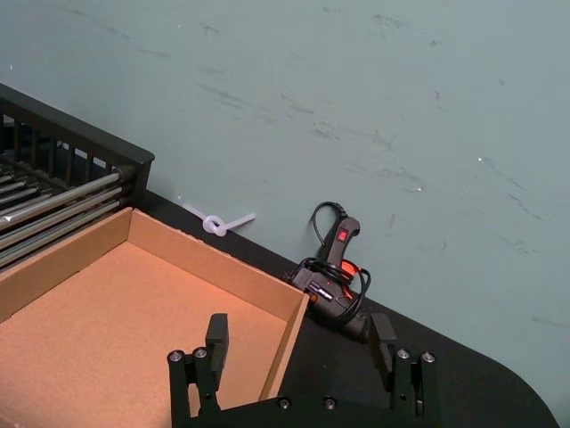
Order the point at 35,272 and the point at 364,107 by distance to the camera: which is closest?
the point at 35,272
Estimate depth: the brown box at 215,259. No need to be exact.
roughly 35 centimetres
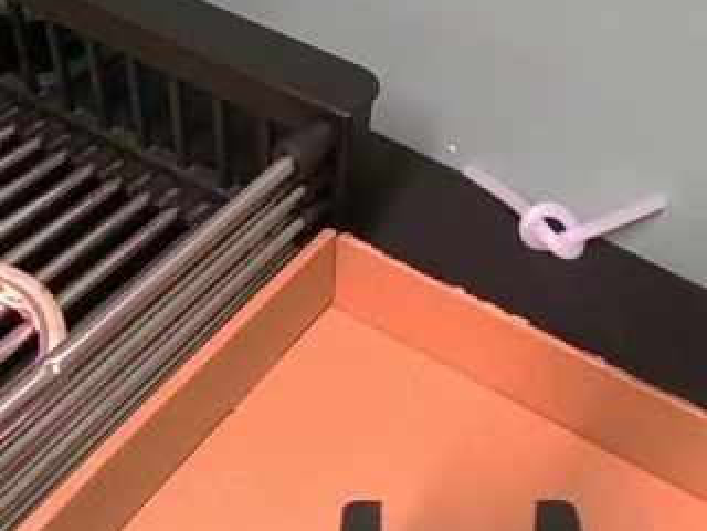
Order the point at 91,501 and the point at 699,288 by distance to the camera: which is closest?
the point at 91,501
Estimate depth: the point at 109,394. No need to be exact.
roughly 27 centimetres
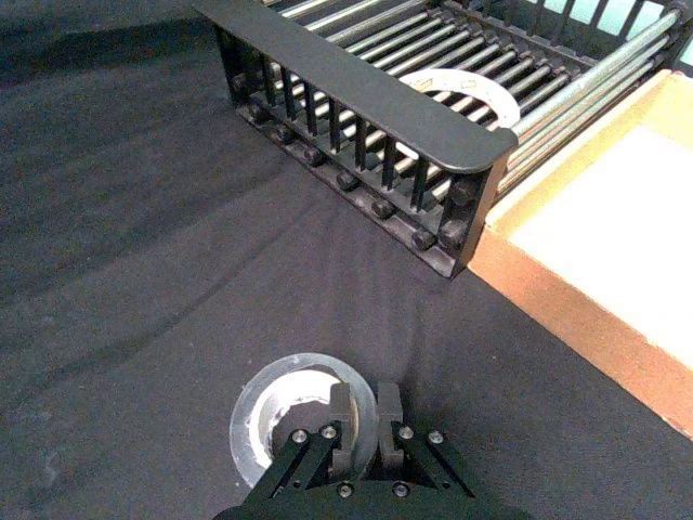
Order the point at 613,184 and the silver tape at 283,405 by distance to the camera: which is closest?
the silver tape at 283,405
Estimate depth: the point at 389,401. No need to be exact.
roughly 17 centimetres
